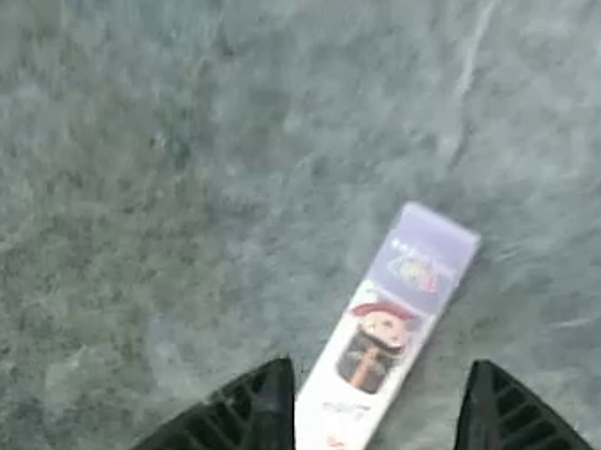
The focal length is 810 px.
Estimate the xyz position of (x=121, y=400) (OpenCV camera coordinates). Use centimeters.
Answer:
(-3.9, 3.8, 17.9)

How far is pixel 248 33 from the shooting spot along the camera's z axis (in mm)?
177

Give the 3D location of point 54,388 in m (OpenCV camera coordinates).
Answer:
(-0.054, 0.036, 0.182)

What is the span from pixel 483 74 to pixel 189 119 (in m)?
0.06

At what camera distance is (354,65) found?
0.565ft

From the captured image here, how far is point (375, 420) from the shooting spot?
0.15 metres

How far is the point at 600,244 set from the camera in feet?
0.53

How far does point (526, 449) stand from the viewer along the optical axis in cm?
10.8

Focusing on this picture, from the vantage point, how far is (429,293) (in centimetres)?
15.2

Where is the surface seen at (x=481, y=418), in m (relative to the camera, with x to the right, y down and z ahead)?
(0.027, 0.029, 0.116)

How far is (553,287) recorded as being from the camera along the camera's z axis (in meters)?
0.16

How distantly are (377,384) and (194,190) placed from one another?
5.9 cm

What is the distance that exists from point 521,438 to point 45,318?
11.3 cm

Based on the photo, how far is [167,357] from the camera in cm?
17.7

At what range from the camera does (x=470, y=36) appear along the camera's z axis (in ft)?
0.55

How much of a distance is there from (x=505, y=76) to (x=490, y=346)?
0.06 m

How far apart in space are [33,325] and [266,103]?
7.1 centimetres
